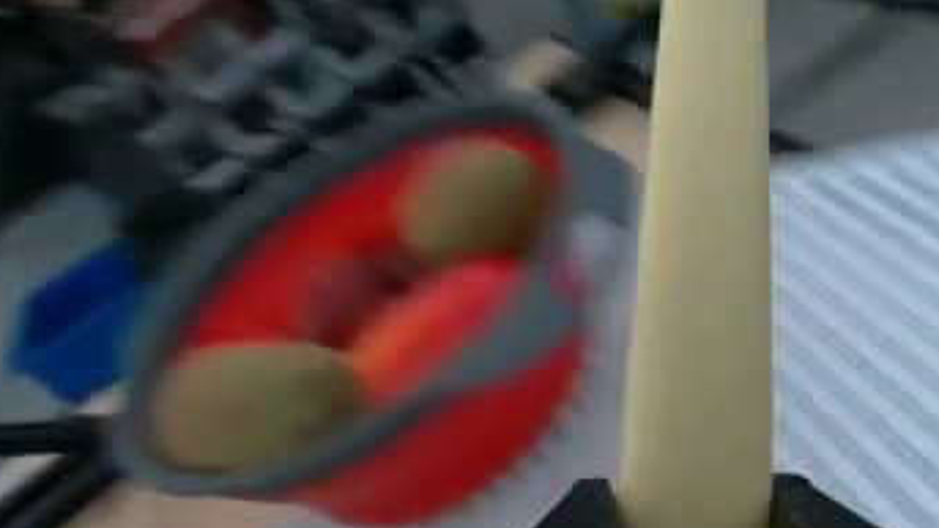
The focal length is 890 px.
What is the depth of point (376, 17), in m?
2.319
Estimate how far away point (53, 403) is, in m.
2.896
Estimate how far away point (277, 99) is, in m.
2.463
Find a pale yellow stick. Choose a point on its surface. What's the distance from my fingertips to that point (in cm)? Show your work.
Where the fingertips would meet: pixel (684, 517), depth: about 10.9 cm
Pale yellow stick: pixel (693, 471), depth: about 10.0 cm
Ahead = object depth - fingertip depth = 10.0 - 10.9 = -0.9 cm
Right of the fingertips: about 0.0 cm
Down from the fingertips: about -0.7 cm
Total distance = sqrt(ahead^2 + right^2 + down^2) = sqrt((-0.9)^2 + 0.0^2 + (-0.7)^2) = 1.1 cm
